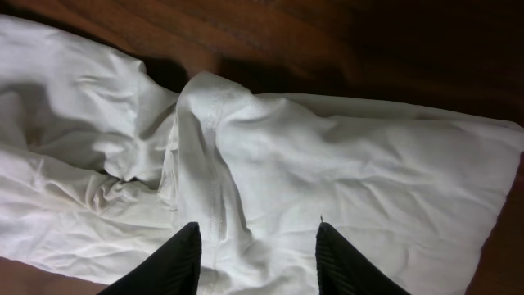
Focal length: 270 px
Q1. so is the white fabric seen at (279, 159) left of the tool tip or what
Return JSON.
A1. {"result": false}

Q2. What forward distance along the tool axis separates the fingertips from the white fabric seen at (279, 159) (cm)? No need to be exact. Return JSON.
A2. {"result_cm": 7}

